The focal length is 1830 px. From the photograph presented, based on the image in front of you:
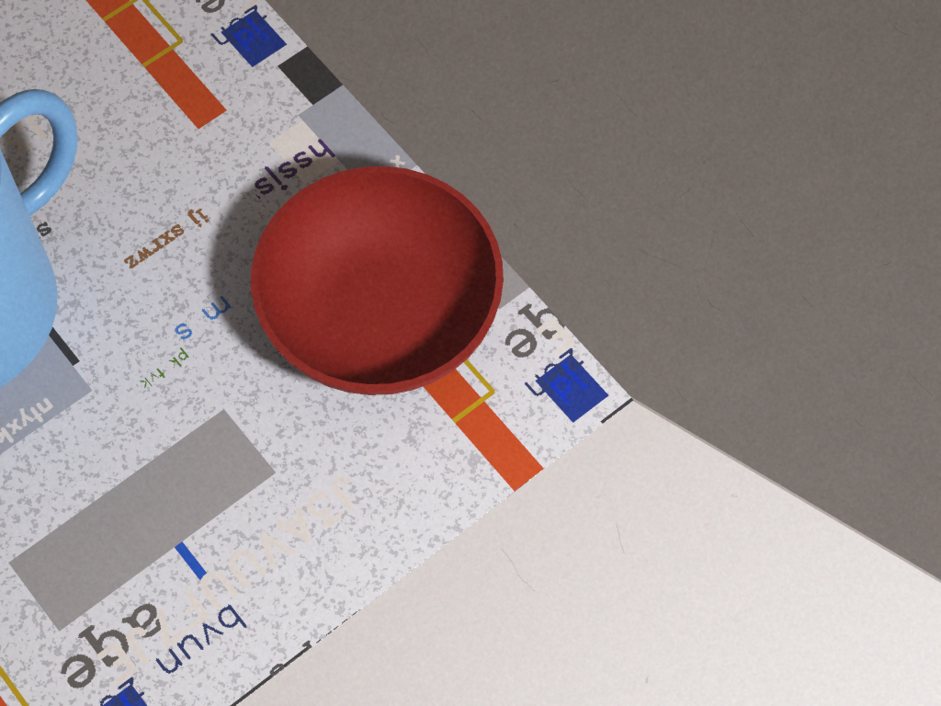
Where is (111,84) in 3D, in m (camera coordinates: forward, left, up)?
(0.814, 0.160, 0.120)

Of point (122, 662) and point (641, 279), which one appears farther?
point (641, 279)

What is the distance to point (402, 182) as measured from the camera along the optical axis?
764 millimetres

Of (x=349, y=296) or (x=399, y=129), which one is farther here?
(x=399, y=129)

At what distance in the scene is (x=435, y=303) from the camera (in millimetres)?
765

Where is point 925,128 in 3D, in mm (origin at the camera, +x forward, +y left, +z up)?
(1896, -472, 233)

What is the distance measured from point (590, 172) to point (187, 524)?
1.195 meters

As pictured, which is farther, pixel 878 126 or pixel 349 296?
pixel 878 126

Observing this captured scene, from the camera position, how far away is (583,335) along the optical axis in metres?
1.794

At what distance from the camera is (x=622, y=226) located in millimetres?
1846

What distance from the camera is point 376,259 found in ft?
2.538

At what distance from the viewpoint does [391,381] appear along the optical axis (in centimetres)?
74.1

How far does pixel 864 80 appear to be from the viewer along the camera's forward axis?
6.299 ft

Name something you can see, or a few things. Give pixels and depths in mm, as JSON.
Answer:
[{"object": "bowl", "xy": [377, 279], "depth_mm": 769}]

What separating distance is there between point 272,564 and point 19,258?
154 millimetres

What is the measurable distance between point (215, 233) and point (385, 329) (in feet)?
0.288

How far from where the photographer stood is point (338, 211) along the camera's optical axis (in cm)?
77.0

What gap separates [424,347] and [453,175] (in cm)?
112.8
